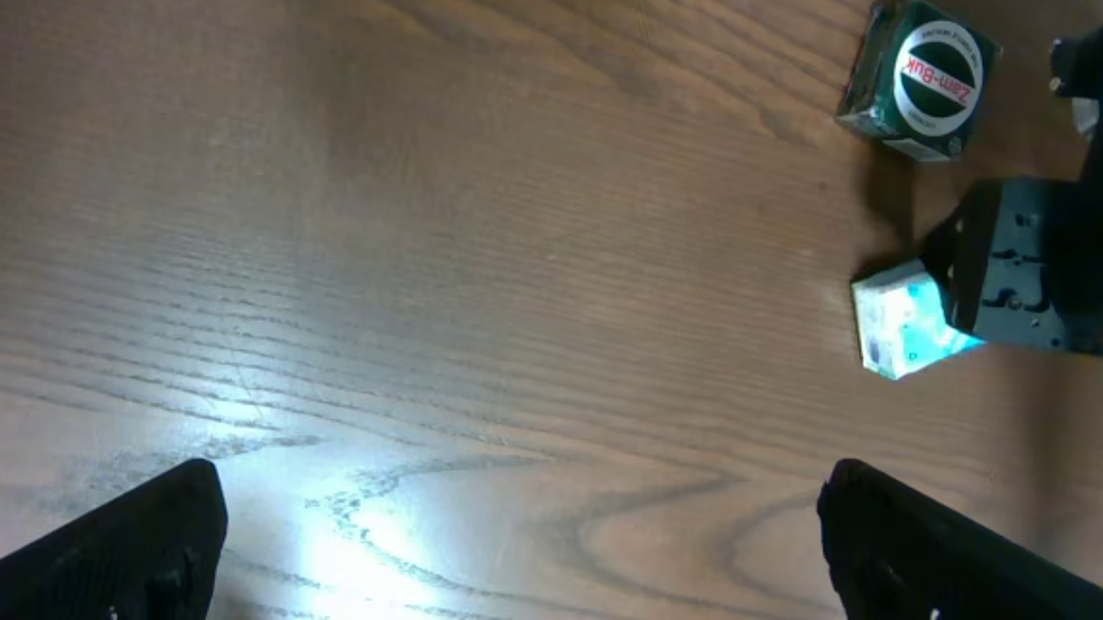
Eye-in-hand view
How wide is the green box near (x=927, y=60) where the fingers would close on it?
Answer:
Maybe 67 millimetres.
The green box near (x=927, y=60) is how far from the camera?
Answer:
Looks like 307 millimetres.
